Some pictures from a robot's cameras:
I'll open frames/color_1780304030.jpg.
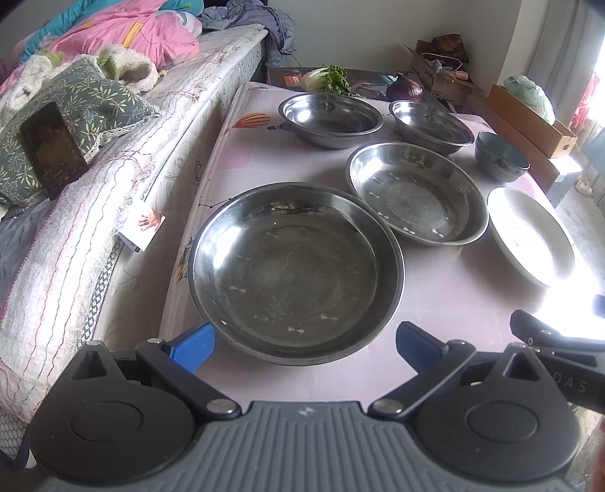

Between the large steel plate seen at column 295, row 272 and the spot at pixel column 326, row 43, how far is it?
192.1 cm

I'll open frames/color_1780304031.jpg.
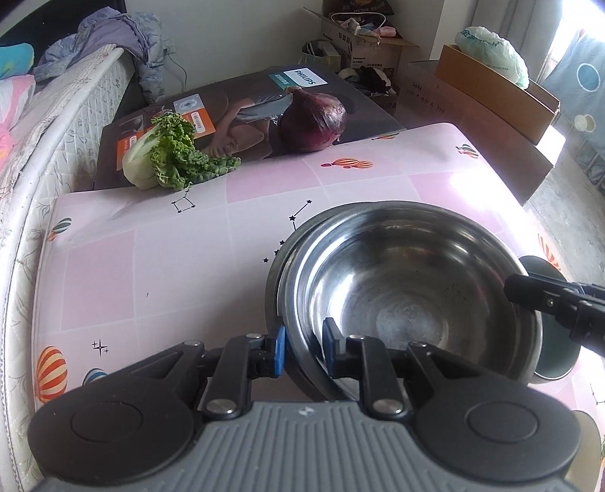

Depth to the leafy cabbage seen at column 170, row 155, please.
32.1 cm

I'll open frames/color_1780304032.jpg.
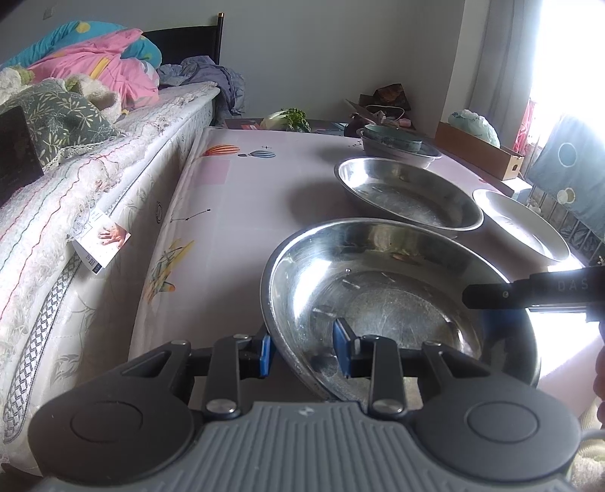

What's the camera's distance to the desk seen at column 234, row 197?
32.1 cm

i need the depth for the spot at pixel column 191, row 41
132.1 cm

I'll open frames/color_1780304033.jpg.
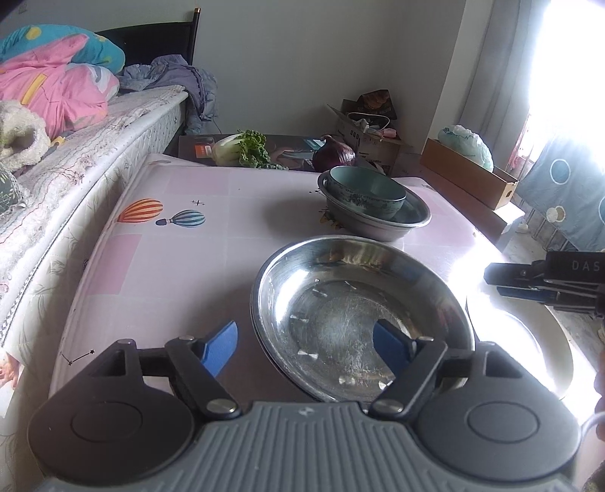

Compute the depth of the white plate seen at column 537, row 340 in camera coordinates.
27.3 cm

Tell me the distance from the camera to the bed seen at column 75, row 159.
32.9 cm

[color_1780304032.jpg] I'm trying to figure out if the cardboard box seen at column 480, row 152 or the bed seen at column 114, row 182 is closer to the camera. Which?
the bed

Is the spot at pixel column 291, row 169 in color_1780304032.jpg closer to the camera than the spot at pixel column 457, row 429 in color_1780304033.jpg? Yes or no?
no

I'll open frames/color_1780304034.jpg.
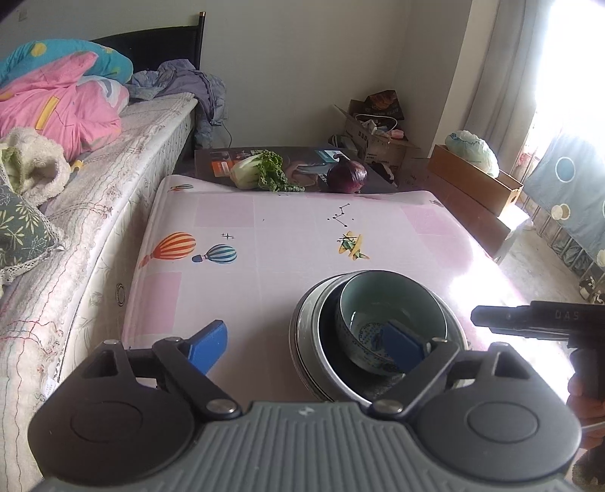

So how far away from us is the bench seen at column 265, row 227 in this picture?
45.8 cm

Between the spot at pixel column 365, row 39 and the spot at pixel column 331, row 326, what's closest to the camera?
the spot at pixel column 331, row 326

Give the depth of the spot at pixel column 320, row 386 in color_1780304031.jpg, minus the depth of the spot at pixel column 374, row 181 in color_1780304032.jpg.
-26.2 cm

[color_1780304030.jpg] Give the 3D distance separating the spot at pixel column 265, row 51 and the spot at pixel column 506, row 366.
189.3 cm

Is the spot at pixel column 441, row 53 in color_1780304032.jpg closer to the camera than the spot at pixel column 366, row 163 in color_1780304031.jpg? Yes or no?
no

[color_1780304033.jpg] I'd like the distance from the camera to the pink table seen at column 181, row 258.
28.2 cm

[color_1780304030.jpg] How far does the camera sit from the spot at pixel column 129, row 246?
32.8 cm

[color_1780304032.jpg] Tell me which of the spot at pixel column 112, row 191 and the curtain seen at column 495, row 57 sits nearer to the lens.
the spot at pixel column 112, row 191

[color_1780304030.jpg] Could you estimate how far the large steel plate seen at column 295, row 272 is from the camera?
28.5 cm

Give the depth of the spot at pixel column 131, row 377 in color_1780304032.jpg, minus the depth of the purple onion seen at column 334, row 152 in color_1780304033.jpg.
-54.1 cm

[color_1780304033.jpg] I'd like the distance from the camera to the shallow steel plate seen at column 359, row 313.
26.7 cm

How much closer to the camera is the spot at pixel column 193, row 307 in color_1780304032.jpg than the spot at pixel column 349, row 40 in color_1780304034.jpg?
123.5 cm

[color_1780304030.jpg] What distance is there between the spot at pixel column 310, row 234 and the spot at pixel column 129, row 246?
24.4 cm

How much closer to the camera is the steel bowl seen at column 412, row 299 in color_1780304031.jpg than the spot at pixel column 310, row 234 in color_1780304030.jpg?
12.2 cm

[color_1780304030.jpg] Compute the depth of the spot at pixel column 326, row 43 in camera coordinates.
150.4 cm

